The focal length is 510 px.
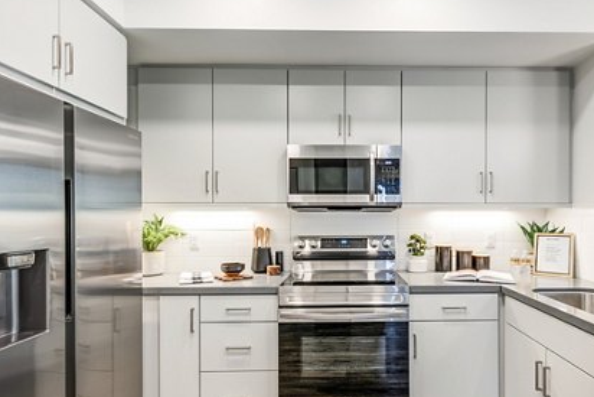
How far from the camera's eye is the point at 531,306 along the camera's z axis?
2.33m

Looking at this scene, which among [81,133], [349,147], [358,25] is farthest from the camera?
[349,147]

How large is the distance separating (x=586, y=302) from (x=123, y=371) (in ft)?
7.79

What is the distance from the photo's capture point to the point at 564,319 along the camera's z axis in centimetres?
196

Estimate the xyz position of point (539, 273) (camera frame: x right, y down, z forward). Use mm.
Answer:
(1561, 481, 3115)

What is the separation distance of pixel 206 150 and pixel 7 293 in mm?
1648

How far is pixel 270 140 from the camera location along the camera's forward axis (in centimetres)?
321

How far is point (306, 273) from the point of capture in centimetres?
337

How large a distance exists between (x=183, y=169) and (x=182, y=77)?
57cm

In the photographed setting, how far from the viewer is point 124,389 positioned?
2.53 metres

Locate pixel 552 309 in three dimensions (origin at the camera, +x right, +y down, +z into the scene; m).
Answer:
(1.09, 0.47, 2.06)

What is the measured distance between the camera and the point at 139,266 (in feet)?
8.75

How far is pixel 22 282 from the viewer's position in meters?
1.83

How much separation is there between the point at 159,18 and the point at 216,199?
1072 mm

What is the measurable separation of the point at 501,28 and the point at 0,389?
2.60m

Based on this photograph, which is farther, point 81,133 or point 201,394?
point 201,394

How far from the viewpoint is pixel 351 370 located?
2.74m

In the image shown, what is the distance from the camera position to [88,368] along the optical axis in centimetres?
219

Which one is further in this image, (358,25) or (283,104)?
(283,104)

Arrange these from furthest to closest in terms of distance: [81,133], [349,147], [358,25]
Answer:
[349,147] > [358,25] > [81,133]

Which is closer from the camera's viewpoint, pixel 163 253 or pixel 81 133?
pixel 81 133

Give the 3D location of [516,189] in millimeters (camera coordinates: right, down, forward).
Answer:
(1395, -56, 3112)

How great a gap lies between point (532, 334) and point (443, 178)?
116 centimetres
